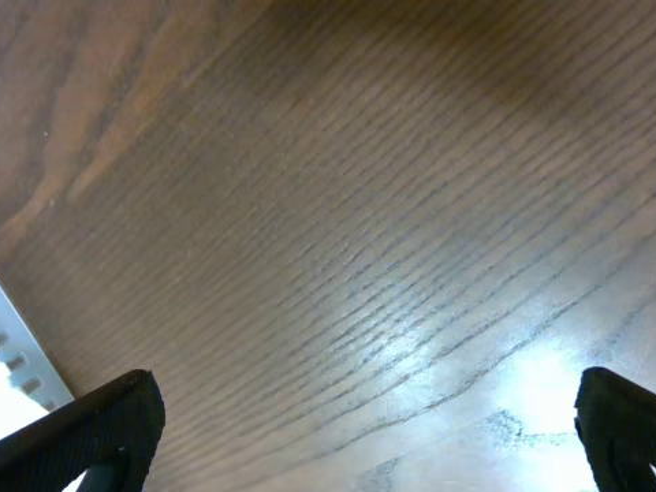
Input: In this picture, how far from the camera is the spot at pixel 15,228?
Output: 21.7 cm
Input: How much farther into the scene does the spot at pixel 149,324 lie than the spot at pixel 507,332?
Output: 4.5 cm
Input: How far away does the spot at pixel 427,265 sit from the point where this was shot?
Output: 16.9 cm
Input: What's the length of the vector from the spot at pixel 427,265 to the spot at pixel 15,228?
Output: 19.1 cm
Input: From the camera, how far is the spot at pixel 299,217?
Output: 17.7 cm
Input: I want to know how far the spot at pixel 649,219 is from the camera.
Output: 14.3 cm
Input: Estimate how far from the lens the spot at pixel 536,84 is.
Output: 14.0 cm
